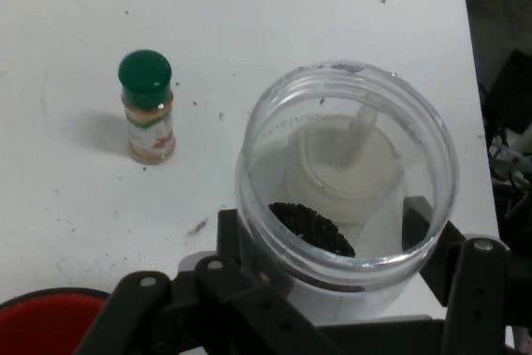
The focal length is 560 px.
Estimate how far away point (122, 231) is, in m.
0.433
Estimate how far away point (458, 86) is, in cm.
52.9
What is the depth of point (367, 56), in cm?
54.1
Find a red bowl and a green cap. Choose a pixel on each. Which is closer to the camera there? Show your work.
Red bowl: at (20, 344), depth ≈ 34.8 cm
Green cap: at (144, 70), depth ≈ 38.4 cm
Depths: 34.8 < 38.4
Closer to the camera: red bowl
